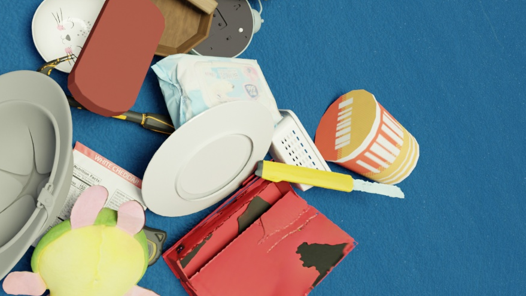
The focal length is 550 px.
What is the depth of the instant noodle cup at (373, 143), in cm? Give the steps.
Endpoints: (329, 105), (402, 180)
Actual span ≈ 16.6 cm
Span in pixels = √((402 − 329)² + (180 − 105)²) = 105 px
Distance = focal length × actual span ÷ span in pixels = 550 × 16.6 ÷ 105 = 87.0 cm
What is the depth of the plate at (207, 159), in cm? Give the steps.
Endpoints: (144, 203), (270, 112)
Actual span ≈ 20.9 cm
Span in pixels = √((270 − 144)² + (203 − 112)²) = 155 px
Distance = focal length × actual span ÷ span in pixels = 550 × 20.9 ÷ 155 = 74.2 cm
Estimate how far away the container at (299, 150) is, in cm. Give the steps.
Endpoints: (281, 109), (306, 190)
Actual span ≈ 12.9 cm
Span in pixels = √((306 − 281)² + (190 − 109)²) = 85 px
Distance = focal length × actual span ÷ span in pixels = 550 × 12.9 ÷ 85 = 83.5 cm
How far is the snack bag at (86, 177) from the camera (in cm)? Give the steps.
Endpoints: (50, 225), (140, 179)
Actual span ≈ 13.4 cm
Span in pixels = √((140 − 50)² + (225 − 179)²) = 101 px
Distance = focal length × actual span ÷ span in pixels = 550 × 13.4 ÷ 101 = 73.0 cm
